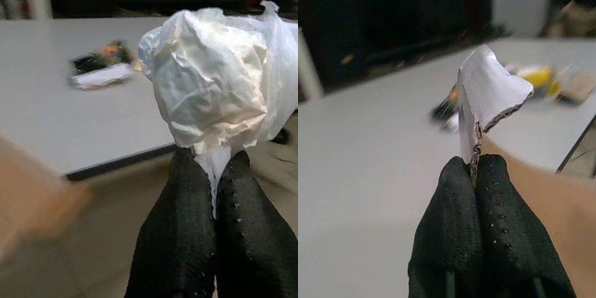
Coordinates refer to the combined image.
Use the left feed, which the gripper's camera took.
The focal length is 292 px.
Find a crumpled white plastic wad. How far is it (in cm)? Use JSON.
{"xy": [221, 77], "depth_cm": 8.1}
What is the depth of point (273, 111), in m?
0.091
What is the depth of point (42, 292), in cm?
80.0
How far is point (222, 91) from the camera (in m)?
0.082
